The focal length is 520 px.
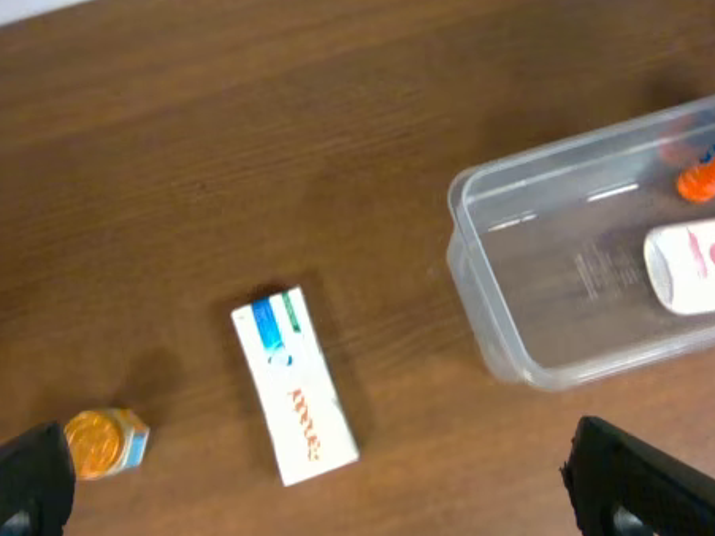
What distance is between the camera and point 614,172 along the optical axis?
1.231 ft

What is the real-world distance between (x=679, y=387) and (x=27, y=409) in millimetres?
467

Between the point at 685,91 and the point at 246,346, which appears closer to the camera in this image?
the point at 246,346

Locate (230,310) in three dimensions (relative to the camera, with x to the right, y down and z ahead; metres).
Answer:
(-0.097, 0.032, 0.387)

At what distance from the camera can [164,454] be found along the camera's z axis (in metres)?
0.354

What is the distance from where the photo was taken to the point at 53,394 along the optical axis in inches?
14.42

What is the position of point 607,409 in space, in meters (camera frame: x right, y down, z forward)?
(0.172, 0.098, 0.364)

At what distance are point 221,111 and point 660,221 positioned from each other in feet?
1.202

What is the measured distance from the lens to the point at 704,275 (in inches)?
14.10

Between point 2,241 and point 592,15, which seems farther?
point 592,15

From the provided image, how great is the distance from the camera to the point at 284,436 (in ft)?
1.086

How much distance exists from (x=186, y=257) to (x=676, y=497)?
37.7 cm

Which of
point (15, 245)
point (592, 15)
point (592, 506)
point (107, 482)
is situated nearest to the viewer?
point (592, 506)

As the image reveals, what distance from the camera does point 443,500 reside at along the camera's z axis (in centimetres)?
34.6

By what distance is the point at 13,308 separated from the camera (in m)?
0.387

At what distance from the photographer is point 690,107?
0.323 meters

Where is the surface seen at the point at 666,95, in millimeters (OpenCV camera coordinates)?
(257, -144, 443)

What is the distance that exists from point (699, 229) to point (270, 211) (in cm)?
31.2

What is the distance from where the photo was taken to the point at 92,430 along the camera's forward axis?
0.309 meters

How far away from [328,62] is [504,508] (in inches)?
14.97

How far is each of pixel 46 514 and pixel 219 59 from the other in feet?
1.467

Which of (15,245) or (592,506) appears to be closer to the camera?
(592,506)

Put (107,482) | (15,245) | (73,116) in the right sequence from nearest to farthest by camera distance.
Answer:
(107,482), (15,245), (73,116)
